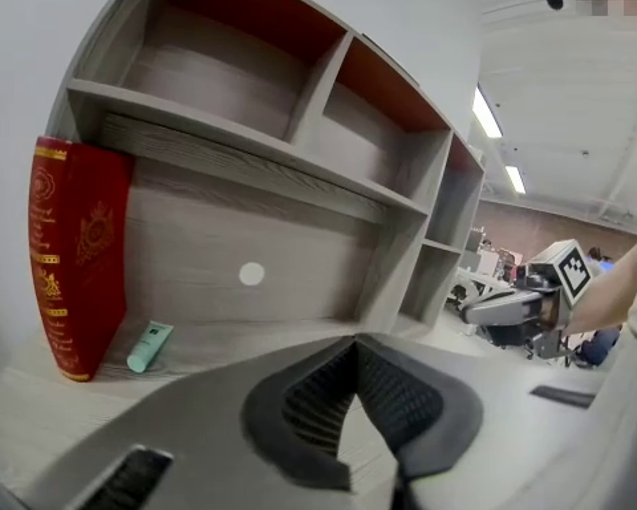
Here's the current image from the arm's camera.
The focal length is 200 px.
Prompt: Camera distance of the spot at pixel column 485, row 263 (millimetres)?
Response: About 1852 millimetres from the camera.

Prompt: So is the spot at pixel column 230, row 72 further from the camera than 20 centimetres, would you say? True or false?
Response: True

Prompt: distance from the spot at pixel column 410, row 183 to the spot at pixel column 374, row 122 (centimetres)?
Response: It comes to 17.1 centimetres.

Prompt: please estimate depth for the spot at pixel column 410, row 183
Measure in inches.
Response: Roughly 17.1 inches from the viewpoint.

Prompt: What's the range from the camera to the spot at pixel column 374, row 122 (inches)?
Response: Roughly 15.6 inches from the viewpoint.

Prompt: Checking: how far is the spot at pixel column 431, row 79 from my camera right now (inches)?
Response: Estimated at 16.8 inches.

